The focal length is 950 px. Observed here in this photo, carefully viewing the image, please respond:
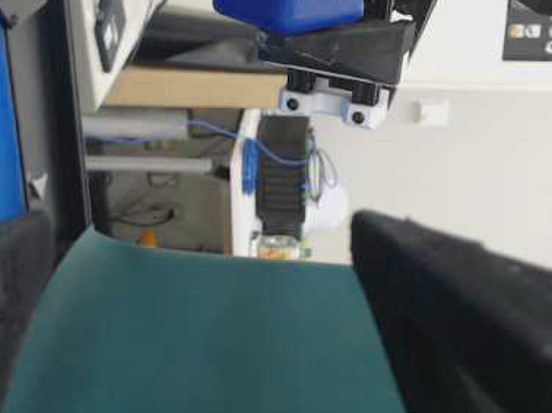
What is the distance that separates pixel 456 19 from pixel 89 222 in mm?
1484

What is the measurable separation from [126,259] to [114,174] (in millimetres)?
1486

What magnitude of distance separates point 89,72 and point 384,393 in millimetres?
531

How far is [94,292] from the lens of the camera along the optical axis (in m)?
0.891

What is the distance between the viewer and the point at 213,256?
3.169ft

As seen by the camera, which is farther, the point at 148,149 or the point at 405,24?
the point at 148,149

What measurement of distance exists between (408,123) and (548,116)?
1.119 feet

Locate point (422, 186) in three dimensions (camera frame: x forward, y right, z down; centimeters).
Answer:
(244.2, 37.2, -5.2)

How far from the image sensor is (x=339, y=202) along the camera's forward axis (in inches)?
86.77

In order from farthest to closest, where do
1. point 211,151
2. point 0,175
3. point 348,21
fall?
point 211,151 → point 0,175 → point 348,21

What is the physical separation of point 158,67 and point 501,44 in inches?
31.73

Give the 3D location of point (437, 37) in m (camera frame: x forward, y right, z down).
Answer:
(2.249, 0.377, -0.397)

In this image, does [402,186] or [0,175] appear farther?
[402,186]

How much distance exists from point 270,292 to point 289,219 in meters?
1.257

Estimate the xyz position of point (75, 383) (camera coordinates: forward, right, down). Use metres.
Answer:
(0.774, -0.165, 0.145)

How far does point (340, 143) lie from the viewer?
7.877ft

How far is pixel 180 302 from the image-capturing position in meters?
0.889

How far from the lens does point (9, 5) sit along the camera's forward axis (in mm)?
718

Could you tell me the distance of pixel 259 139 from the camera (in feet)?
7.228

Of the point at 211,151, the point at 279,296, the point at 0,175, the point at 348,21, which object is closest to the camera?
the point at 348,21

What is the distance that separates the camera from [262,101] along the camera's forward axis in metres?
2.123

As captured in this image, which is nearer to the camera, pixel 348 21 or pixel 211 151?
pixel 348 21

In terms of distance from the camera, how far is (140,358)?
812mm
